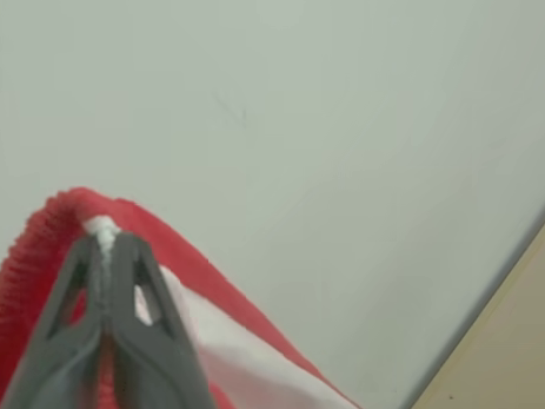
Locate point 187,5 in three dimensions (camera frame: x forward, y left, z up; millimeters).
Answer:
(591, 85, 204)

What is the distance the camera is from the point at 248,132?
0.716 m

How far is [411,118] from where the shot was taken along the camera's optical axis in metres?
0.856

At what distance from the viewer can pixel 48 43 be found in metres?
0.485

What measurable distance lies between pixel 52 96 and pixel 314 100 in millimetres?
383

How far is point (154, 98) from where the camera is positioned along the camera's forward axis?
593mm

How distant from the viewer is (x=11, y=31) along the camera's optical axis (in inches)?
17.84

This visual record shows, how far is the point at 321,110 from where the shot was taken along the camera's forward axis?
0.802 meters

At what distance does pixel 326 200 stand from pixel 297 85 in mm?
152

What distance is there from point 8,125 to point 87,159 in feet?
0.315

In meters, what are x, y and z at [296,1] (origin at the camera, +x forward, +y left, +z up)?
(0.709, -0.025, 0.235)

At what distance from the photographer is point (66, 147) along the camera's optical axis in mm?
530

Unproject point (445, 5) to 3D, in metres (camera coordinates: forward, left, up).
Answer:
(0.914, -0.234, 0.280)

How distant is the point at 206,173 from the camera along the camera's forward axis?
0.684m

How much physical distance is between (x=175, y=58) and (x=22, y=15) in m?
0.179

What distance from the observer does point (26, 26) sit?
0.463 m

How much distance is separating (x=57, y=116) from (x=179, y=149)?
0.163m
